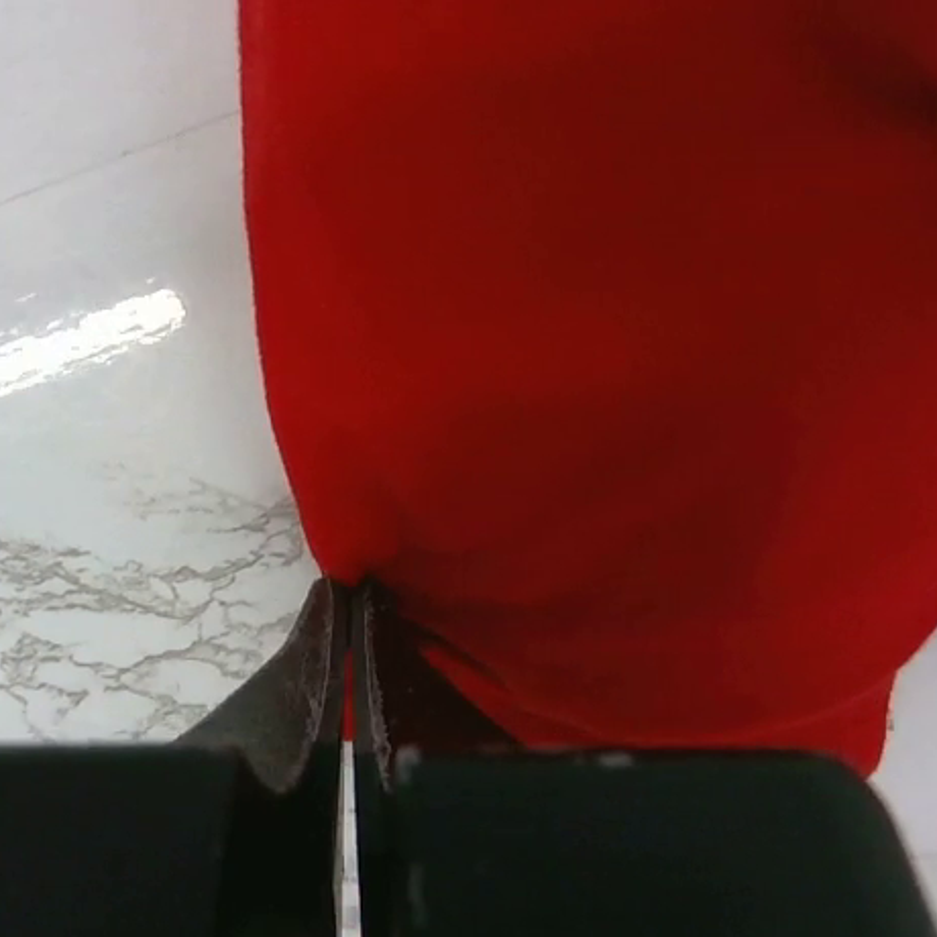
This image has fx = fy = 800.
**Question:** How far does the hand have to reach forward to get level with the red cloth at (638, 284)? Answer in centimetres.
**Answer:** 2.7 centimetres.

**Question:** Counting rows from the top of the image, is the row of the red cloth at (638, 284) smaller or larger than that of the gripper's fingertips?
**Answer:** Smaller.

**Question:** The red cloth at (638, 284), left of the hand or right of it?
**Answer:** Right.

